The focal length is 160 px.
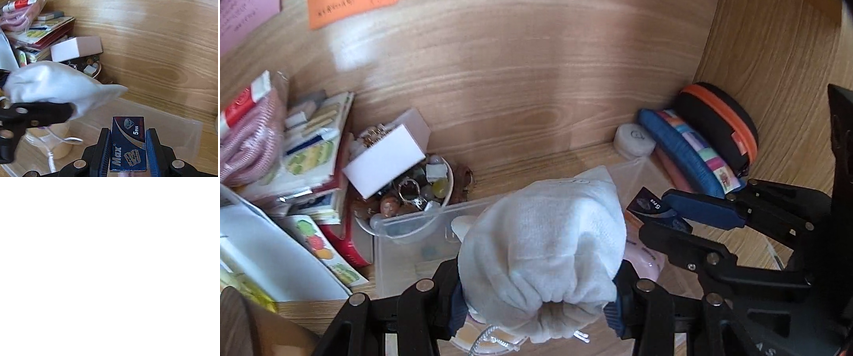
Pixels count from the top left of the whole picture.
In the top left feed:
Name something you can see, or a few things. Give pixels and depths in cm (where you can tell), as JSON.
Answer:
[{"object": "clear plastic bin", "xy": [184, 129]}, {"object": "round lidded tub", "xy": [59, 142], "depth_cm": 19.3}, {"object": "small flat blue razor-blade box", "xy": [129, 144], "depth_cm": 11.0}]

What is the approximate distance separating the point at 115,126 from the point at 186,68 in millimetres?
199

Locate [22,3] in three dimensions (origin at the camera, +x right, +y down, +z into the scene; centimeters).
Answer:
(-18.4, -17.5, 26.6)

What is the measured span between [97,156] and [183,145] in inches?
6.66

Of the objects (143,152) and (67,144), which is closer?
(143,152)

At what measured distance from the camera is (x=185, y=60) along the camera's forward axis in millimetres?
252

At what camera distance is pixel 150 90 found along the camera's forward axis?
0.321 m

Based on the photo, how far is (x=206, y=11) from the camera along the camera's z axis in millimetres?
190

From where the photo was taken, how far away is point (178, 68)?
266 mm

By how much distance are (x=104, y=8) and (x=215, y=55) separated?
8.27 inches

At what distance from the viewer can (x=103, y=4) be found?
26.5 centimetres

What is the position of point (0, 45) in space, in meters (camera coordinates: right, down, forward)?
(-0.228, -0.090, 0.273)

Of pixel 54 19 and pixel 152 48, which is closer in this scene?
pixel 152 48

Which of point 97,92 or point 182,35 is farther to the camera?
point 182,35

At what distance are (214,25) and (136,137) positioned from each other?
0.686 ft

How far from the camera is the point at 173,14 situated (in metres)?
0.220

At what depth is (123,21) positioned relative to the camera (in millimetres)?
269

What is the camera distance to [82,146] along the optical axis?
0.784 ft
